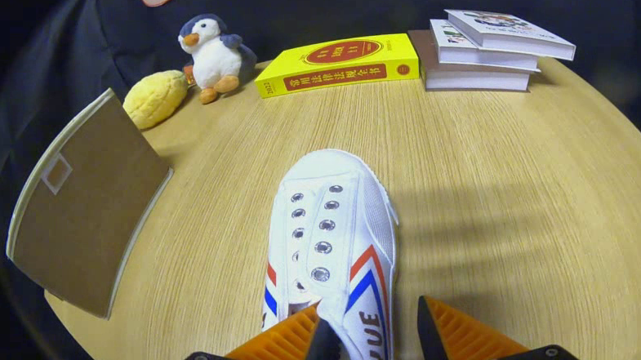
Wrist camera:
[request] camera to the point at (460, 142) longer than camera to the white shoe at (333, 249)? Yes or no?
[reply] yes
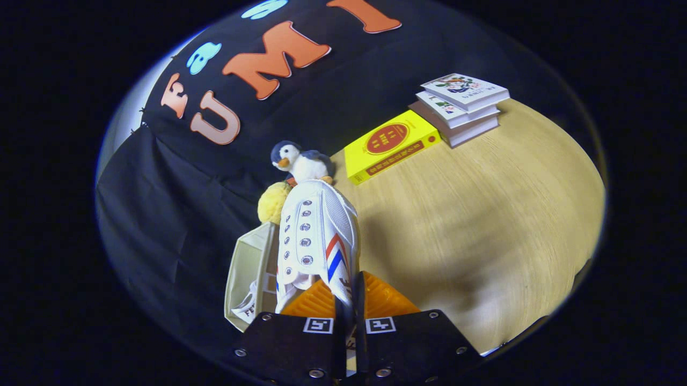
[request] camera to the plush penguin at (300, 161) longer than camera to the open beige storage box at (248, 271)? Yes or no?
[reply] yes
